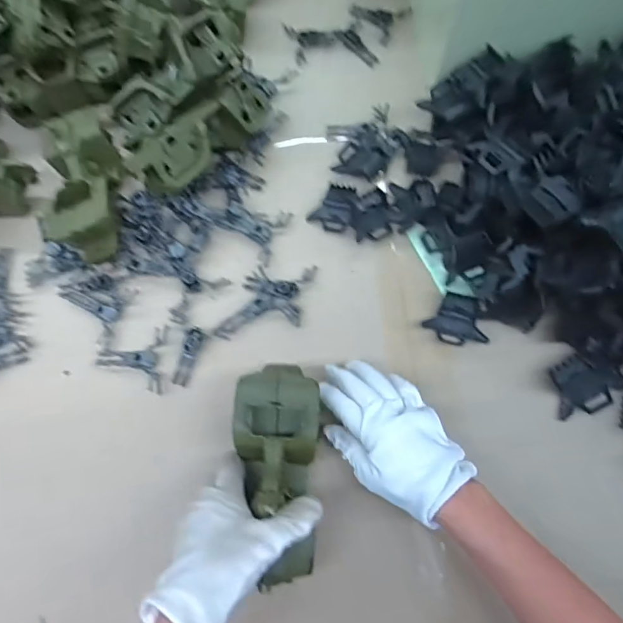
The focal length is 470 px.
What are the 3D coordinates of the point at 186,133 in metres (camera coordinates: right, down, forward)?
(-0.140, -0.199, 0.520)

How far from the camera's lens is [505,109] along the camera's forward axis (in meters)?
0.536

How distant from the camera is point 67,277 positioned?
532 millimetres

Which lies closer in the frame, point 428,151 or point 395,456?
point 395,456

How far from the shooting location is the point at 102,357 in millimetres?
507

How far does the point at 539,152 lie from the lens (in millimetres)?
509

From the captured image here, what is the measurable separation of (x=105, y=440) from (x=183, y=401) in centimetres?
8.9

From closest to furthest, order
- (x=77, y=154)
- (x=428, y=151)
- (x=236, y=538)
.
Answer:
(x=236, y=538)
(x=77, y=154)
(x=428, y=151)

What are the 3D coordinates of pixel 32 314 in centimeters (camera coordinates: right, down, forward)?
(-32.1, 0.4, 52.3)

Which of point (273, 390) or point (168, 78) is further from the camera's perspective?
point (168, 78)

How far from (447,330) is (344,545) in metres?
0.267

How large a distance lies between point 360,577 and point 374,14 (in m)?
0.711

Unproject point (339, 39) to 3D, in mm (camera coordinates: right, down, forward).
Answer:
(37, -370, 644)

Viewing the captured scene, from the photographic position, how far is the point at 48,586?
0.439 m

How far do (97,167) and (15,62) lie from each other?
0.524 ft

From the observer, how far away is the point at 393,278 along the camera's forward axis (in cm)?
53.9

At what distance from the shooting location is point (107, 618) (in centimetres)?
42.4

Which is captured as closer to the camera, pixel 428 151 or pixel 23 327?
pixel 23 327

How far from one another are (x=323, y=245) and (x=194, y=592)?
36.7 centimetres

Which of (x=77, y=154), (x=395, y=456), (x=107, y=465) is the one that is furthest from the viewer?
(x=77, y=154)

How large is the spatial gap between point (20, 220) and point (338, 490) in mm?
501

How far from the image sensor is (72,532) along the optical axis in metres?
0.456

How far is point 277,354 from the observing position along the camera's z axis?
51.4 cm
